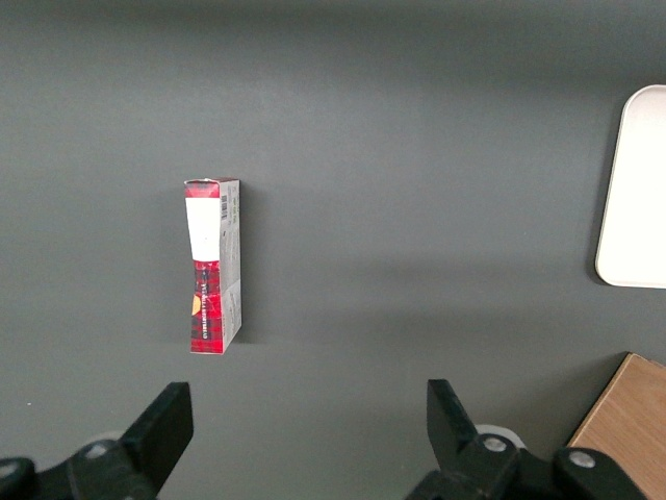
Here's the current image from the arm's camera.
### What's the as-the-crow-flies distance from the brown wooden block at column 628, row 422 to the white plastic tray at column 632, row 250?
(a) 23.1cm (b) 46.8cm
a

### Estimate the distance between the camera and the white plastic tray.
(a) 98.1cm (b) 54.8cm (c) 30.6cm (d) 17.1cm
b

